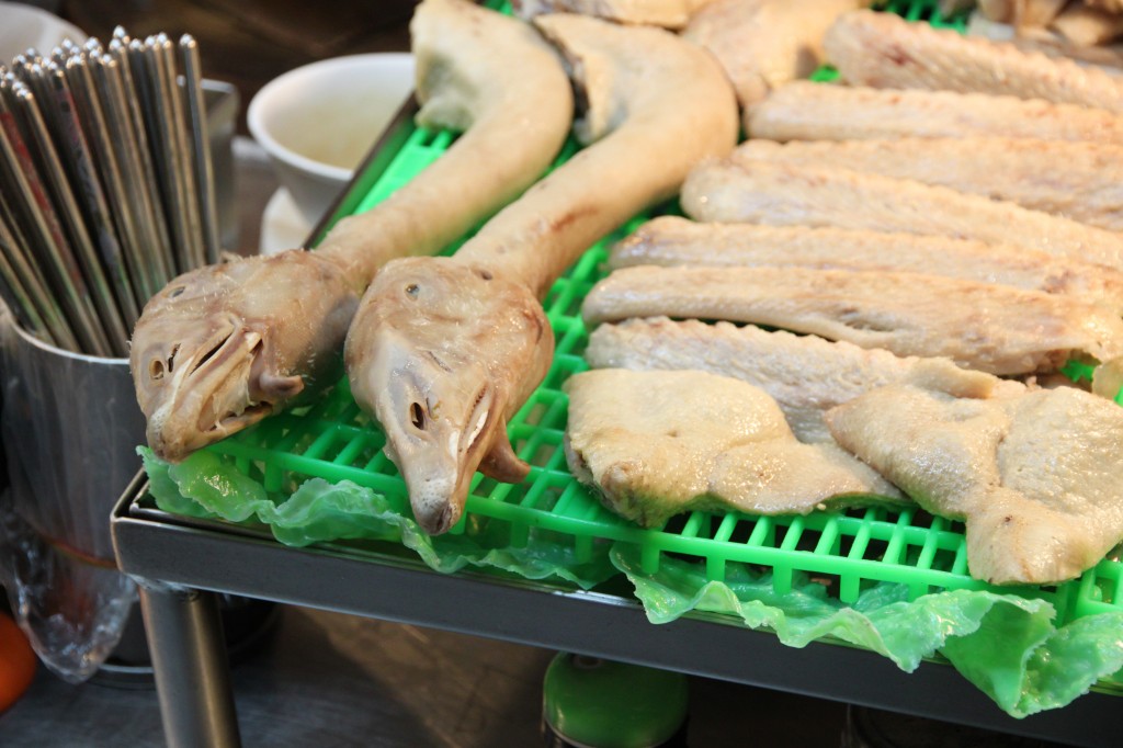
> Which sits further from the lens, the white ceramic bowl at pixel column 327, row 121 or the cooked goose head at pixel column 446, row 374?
white ceramic bowl
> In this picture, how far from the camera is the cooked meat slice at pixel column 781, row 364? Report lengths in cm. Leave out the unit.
89.1
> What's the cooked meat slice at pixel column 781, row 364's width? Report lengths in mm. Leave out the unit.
42
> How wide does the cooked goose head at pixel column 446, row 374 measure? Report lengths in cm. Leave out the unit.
7.7
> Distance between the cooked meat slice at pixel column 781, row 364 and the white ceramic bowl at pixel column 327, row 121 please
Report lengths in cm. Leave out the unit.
52.6
